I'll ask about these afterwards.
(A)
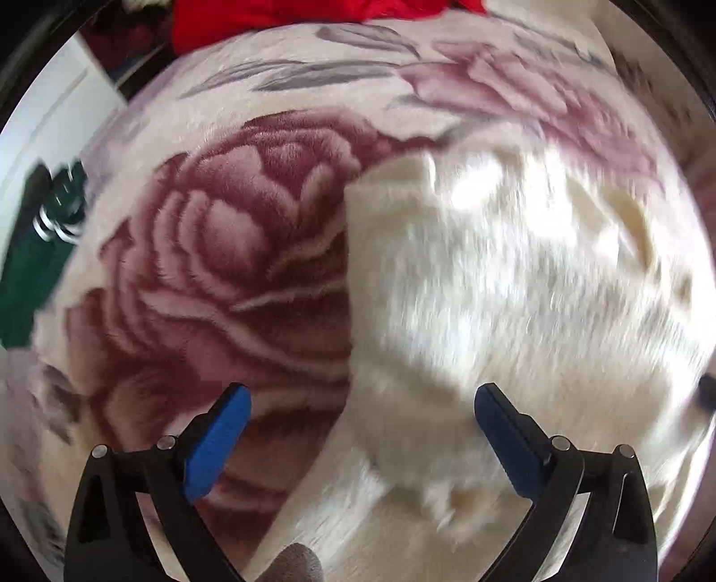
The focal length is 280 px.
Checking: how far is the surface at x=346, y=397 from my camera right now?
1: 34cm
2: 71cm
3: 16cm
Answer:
3
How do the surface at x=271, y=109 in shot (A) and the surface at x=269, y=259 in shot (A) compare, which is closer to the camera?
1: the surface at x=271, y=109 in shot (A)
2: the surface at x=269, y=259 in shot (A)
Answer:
2
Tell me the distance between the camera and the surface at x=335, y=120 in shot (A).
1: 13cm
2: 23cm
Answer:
2
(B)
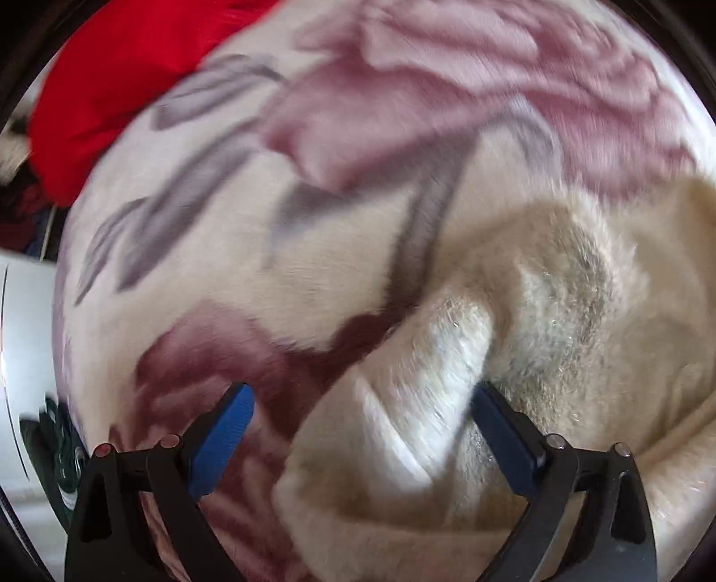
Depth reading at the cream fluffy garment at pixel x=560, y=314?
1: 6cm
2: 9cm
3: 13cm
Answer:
2
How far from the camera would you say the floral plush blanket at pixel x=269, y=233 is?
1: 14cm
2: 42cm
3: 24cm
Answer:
1
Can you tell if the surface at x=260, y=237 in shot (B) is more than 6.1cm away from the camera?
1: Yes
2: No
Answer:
1
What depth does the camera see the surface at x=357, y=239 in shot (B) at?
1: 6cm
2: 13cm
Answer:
2
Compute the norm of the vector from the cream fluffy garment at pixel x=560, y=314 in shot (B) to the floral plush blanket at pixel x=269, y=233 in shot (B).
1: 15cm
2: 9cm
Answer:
1
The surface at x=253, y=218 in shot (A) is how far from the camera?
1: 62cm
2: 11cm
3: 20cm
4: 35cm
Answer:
3
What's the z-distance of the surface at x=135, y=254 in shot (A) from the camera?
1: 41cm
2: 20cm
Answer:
2
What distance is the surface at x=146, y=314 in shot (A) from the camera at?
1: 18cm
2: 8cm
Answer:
1
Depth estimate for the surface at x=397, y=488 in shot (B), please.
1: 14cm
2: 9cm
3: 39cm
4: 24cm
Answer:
2
